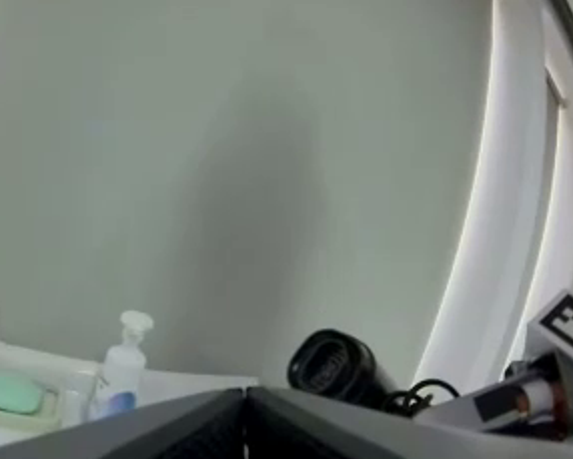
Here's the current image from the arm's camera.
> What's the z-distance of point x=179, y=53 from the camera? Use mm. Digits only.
501
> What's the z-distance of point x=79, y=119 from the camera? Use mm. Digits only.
422
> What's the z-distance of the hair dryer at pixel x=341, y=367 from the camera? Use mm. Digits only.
215
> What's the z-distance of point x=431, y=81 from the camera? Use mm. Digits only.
894
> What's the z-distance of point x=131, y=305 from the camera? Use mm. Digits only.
491
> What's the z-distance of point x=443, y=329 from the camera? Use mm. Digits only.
1024
